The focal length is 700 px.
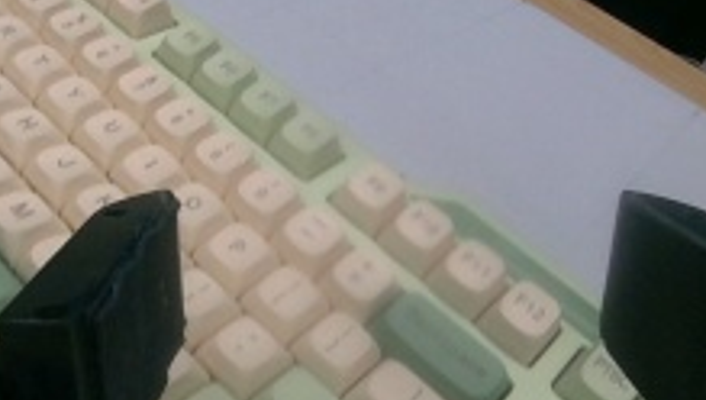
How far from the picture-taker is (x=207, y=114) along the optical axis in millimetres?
217

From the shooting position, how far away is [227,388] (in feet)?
0.53

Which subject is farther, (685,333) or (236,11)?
(236,11)

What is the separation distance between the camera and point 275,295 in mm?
180

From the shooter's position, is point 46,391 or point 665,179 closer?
point 46,391

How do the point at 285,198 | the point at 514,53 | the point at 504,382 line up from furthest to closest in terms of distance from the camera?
the point at 514,53
the point at 285,198
the point at 504,382

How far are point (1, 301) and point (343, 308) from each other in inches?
3.27

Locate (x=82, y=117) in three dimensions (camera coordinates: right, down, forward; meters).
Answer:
(-0.082, -0.025, 0.211)

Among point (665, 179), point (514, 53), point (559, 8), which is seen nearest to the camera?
point (665, 179)

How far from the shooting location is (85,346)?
6.6 centimetres

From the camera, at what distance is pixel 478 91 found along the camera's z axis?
34.0cm

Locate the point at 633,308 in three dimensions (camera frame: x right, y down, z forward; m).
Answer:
(0.037, 0.015, 0.094)

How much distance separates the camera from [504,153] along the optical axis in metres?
0.31

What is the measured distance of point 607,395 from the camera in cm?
17.8

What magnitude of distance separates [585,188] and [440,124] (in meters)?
0.07

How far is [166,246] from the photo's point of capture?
9.0 cm

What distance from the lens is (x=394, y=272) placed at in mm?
198

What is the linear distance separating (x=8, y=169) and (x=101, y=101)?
38mm

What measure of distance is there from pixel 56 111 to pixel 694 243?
0.18 metres

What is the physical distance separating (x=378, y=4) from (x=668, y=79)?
0.19 metres

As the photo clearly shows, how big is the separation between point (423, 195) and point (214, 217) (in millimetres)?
70

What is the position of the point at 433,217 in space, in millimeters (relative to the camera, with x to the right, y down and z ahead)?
(23, 5, 205)

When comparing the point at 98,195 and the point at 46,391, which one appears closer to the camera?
the point at 46,391
